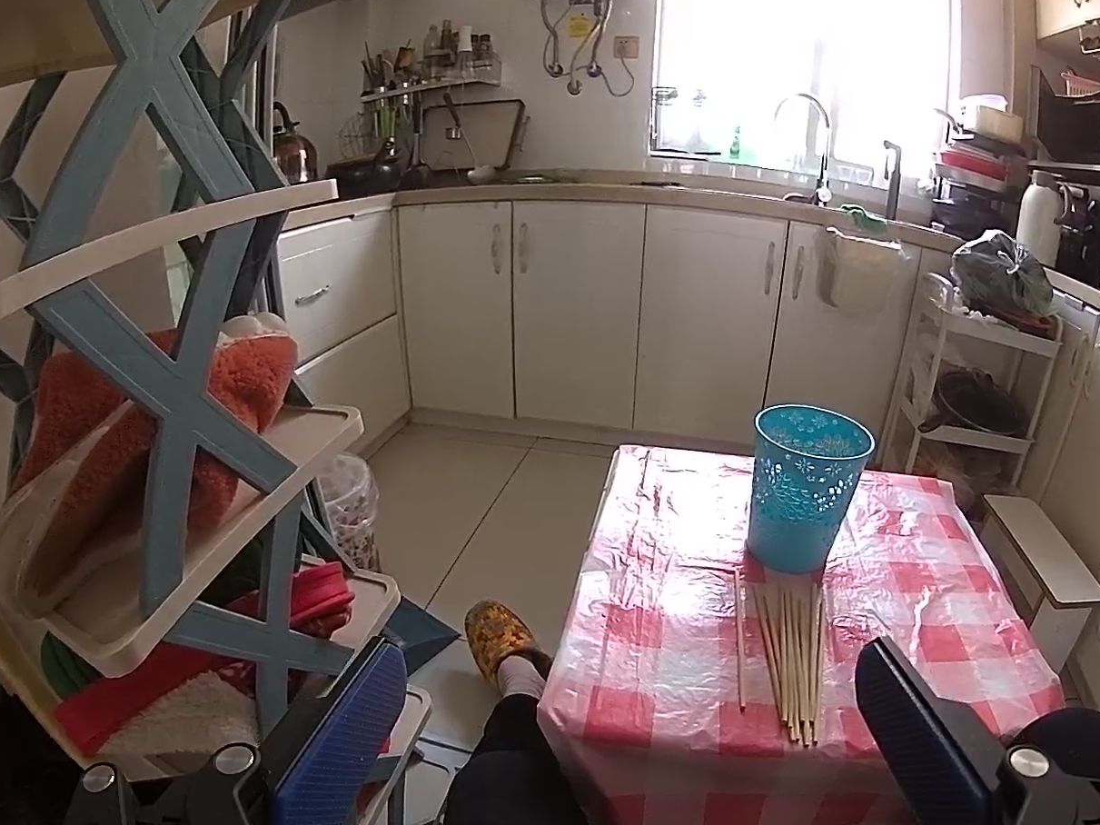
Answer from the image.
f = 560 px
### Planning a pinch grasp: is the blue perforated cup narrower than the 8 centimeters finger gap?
No

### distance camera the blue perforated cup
53.6 centimeters

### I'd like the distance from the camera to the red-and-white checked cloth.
42.8 centimeters

